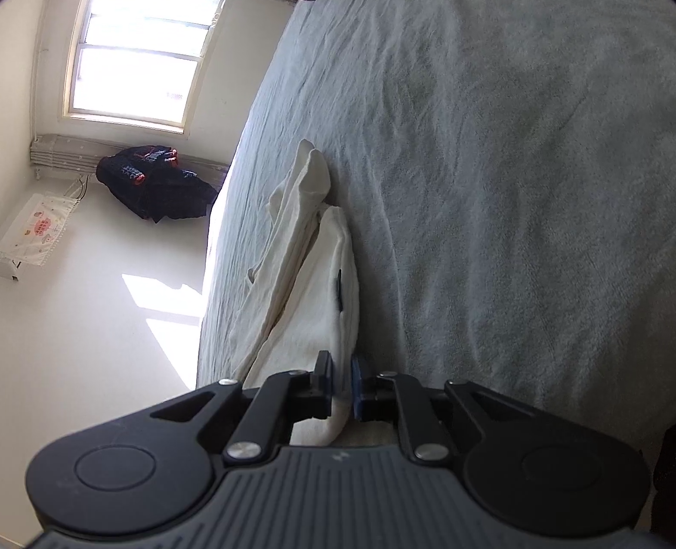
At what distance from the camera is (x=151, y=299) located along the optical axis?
204.0cm

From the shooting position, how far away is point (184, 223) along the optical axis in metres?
2.56

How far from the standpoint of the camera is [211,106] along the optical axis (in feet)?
7.38

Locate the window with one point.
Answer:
(137, 60)

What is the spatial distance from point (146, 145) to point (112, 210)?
2.114 feet

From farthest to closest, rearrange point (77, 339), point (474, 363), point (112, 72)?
point (112, 72), point (77, 339), point (474, 363)

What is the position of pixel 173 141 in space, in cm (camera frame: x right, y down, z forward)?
(-146.2, -118.7, 240.3)

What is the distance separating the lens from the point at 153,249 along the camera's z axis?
2.30 meters

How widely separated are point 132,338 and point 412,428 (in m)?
2.26

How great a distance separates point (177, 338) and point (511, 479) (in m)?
2.27

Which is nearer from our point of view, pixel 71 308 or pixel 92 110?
pixel 71 308

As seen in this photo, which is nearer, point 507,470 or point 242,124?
point 507,470

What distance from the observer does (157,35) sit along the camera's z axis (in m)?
1.72

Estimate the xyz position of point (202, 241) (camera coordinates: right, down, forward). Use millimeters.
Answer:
(-1151, -284, 2547)

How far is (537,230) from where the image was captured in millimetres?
108

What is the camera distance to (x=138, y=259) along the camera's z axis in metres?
2.17

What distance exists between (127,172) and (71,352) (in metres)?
1.46

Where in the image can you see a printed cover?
(30, 237)

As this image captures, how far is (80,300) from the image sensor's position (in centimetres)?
172.8
